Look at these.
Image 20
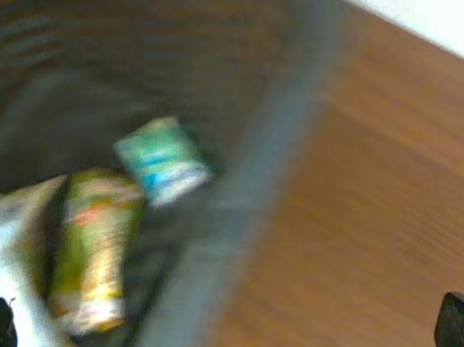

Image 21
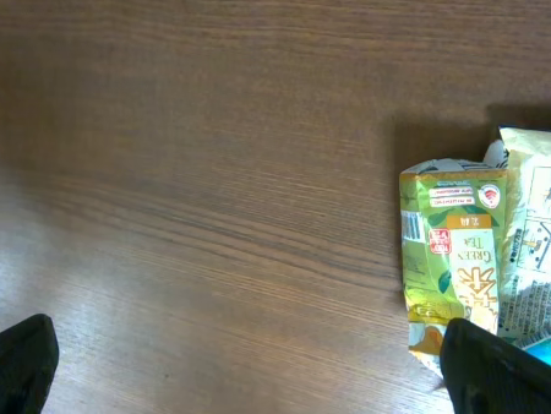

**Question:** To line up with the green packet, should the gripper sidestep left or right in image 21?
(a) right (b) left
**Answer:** a

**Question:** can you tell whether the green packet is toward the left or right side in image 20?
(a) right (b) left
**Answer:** b

